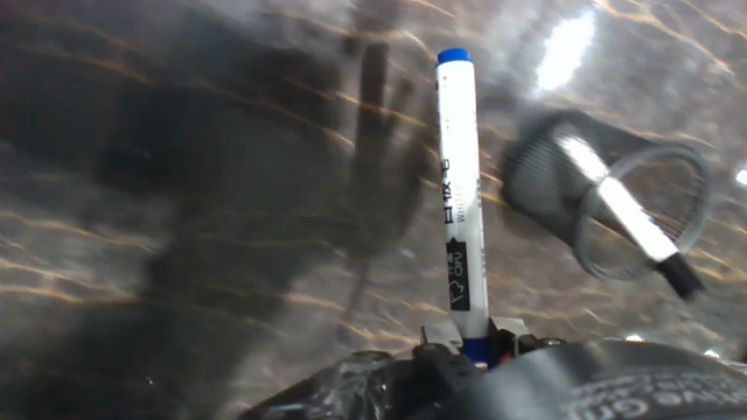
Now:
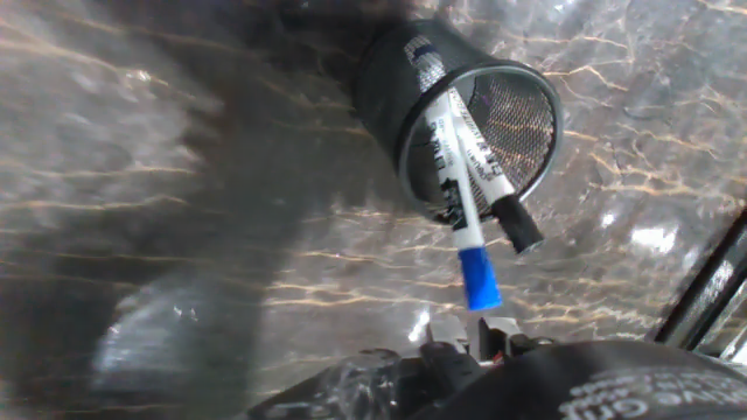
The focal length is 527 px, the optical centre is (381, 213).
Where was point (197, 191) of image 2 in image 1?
[350, 241]
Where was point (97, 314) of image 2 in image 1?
[230, 353]
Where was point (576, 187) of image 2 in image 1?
hidden
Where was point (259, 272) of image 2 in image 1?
[381, 325]
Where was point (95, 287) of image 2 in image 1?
[237, 325]
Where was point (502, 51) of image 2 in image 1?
hidden
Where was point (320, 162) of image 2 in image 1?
hidden
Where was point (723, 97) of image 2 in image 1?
out of view
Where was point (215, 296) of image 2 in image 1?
[337, 346]
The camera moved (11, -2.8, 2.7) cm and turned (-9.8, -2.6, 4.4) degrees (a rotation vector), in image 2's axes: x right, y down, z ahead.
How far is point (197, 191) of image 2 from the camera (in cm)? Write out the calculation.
Same point in image 1: (350, 241)
Lens distortion: small
With the camera's turn undone = (350, 241) rotated by (9.8, 2.6, -4.4) degrees = (373, 152)
Disparity in x = 373 − 197 = 176 px
Pixels from centre = 373 − 381 = -8 px
Depth = (focal length × move right − pixels from centre × move ahead) / disparity = (527 × 11 − (-8) × 2.7) / 176 = (5797 − (-21.6)) / 176 = 5818.6 / 176 = 33.1 cm
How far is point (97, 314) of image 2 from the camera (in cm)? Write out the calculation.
Same point in image 1: (230, 353)
Lens distortion: small
With the camera's turn undone = (230, 353) rotated by (9.8, 2.6, -4.4) degrees = (267, 269)
Disparity in x = 267 − 97 = 170 px
Pixels from centre = 267 − 381 = -114 px
Depth = (focal length × move right − pixels from centre × move ahead) / disparity = (527 × 11 − (-114) × 2.7) / 170 = (5797 − (-307.8)) / 170 = 6104.8 / 170 = 35.9 cm
